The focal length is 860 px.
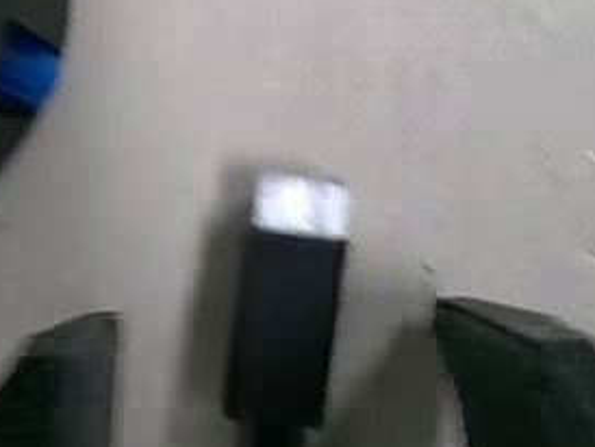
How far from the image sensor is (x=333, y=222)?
0.105 m

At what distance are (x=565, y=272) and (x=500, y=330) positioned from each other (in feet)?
0.058

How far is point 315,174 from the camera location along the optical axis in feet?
0.362

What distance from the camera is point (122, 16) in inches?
4.44

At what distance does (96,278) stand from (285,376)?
0.029m

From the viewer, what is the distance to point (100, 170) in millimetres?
112

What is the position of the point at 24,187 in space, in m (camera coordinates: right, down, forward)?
(-0.037, -0.005, 0.113)

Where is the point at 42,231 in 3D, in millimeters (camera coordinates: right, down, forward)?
(-34, 1, 112)

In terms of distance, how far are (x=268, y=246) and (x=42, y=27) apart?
40 mm

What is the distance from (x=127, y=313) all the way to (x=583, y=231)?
5.8 centimetres

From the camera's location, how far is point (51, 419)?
0.074 meters

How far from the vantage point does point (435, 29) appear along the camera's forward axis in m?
0.111

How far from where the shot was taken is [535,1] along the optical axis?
0.363ft

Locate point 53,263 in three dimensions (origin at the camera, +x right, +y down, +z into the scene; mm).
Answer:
(-33, 5, 112)

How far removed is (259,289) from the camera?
10.2cm

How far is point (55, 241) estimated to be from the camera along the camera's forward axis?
11.2 centimetres

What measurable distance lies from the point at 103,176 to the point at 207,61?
0.020 metres

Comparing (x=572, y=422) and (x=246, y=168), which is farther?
(x=246, y=168)

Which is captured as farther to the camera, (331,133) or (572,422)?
(331,133)
